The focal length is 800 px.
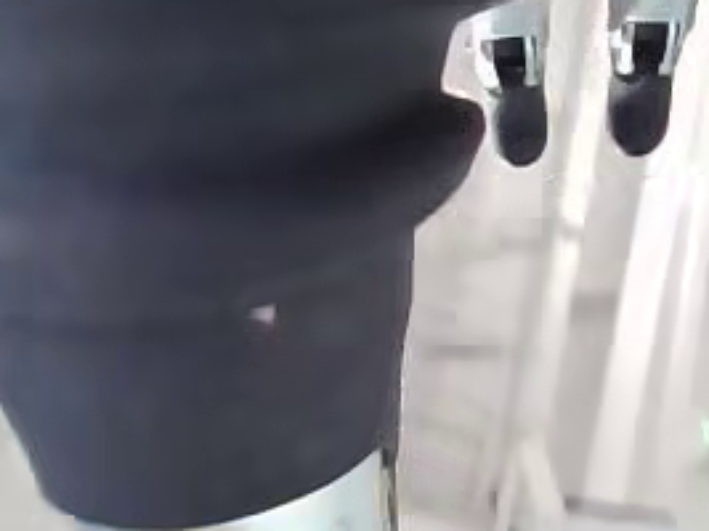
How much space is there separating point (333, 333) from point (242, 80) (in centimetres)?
2.2

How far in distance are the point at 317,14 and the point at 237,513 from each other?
43 mm

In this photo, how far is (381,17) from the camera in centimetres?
5.9

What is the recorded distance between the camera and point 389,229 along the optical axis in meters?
0.07

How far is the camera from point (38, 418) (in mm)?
78

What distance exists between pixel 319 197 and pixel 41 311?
2.1 cm

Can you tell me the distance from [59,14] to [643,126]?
0.585ft

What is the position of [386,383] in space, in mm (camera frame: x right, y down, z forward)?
(3, 12, 82)

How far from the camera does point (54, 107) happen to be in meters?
0.06

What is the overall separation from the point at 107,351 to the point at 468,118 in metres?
0.04

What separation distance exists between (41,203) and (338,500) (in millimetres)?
38

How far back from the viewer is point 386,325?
0.08 meters

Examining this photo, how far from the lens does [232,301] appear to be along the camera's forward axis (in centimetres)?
6.3

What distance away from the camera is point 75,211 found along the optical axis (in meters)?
0.06

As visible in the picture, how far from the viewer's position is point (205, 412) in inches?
2.72

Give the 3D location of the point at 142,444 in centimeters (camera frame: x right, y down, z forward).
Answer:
(-1.8, 1.5, 7.3)

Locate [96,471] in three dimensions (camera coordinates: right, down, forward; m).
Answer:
(-0.022, 0.018, 0.076)

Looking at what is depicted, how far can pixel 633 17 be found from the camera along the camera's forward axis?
17.2 centimetres
